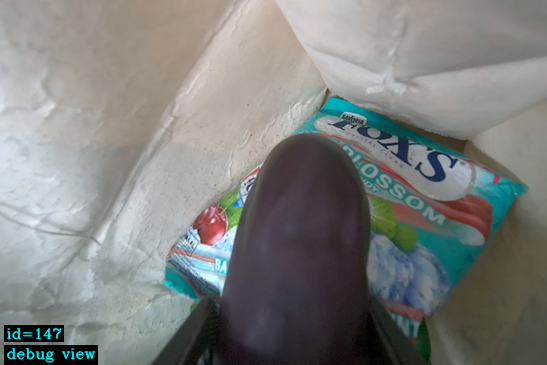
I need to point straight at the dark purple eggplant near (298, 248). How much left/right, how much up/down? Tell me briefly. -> 0.1 inches right and 1.4 inches up to line up with the dark purple eggplant near (298, 248).
